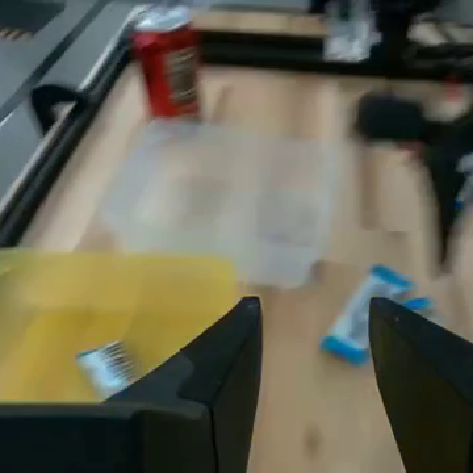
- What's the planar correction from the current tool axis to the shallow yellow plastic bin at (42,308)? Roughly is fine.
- Go 202 mm to the left and 113 mm down.
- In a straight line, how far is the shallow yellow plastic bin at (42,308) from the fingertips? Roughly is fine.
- About 310 mm straight-line.
